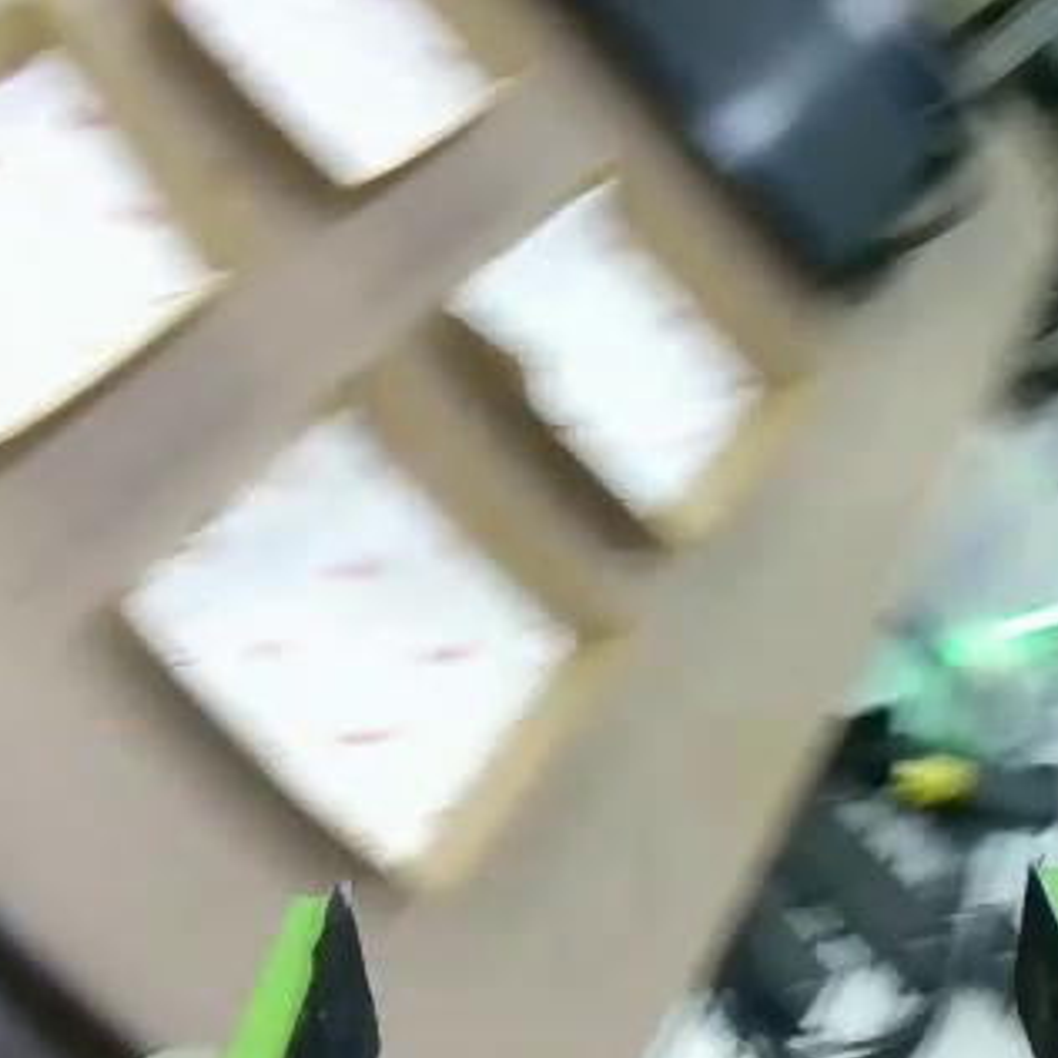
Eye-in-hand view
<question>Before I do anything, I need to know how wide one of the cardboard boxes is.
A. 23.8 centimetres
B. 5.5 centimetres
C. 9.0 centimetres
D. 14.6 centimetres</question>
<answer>D. 14.6 centimetres</answer>
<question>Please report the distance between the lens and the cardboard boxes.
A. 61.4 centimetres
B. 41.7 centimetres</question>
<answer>B. 41.7 centimetres</answer>
